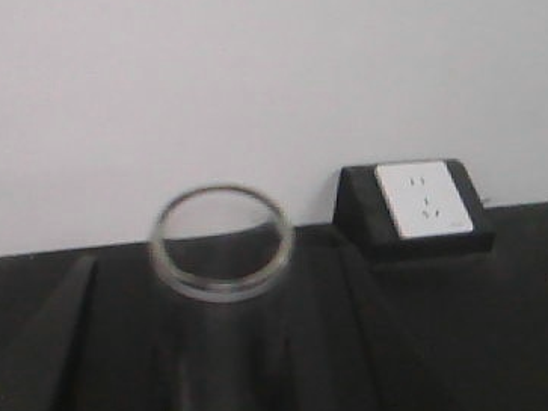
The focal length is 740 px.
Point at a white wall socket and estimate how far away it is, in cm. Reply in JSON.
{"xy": [420, 191], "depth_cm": 79.1}
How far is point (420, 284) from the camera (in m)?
0.725
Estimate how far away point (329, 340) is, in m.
0.095
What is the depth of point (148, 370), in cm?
9.3
